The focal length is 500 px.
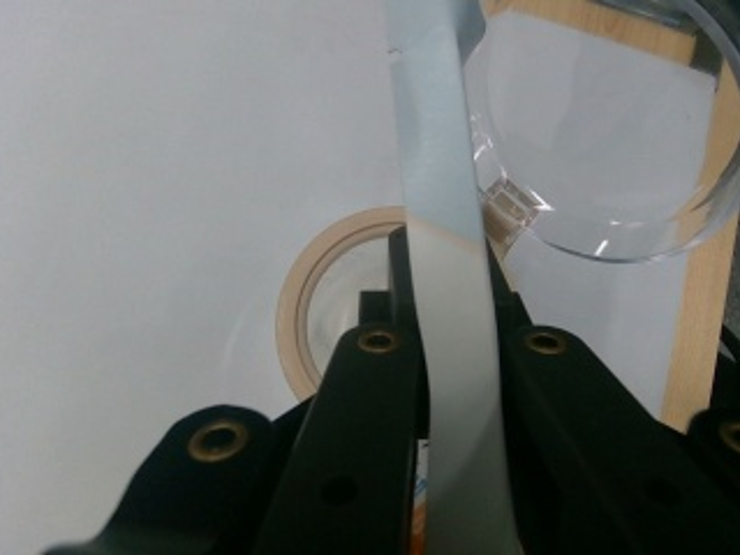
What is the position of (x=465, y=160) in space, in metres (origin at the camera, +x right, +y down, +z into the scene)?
(0.018, -0.021, 0.091)

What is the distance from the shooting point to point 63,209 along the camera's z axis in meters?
0.264

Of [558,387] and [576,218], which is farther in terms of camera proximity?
[576,218]

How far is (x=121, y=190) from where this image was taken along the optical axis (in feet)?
0.875

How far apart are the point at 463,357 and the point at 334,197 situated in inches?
7.89

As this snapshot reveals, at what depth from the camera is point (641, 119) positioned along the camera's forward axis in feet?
0.942

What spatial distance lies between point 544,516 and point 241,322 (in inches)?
8.22

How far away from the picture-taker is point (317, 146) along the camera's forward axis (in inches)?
10.85

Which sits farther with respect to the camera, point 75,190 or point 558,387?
point 75,190

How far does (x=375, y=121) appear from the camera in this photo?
0.280 m

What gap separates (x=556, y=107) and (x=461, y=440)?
0.264 m

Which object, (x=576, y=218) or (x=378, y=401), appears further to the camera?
(x=576, y=218)

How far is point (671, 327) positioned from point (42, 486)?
1.050ft

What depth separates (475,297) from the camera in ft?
0.273

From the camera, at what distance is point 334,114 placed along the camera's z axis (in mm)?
280

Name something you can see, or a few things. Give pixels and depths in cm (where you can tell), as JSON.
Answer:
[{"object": "clear round plastic container", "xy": [613, 139]}, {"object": "pale blue-grey tape strip", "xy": [442, 151], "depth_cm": 9.2}, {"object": "beige-cored tape roll", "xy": [294, 313], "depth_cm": 16.0}]

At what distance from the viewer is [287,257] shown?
0.261 metres

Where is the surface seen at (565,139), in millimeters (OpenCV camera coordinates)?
(113, -79, 282)
